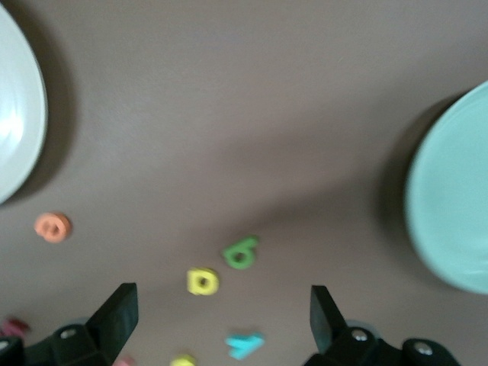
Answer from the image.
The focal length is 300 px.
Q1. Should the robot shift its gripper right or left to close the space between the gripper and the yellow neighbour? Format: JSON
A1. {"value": "left"}

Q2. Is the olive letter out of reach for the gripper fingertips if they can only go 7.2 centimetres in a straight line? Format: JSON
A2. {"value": true}

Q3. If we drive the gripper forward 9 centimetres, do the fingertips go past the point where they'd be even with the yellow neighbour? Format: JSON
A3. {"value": false}

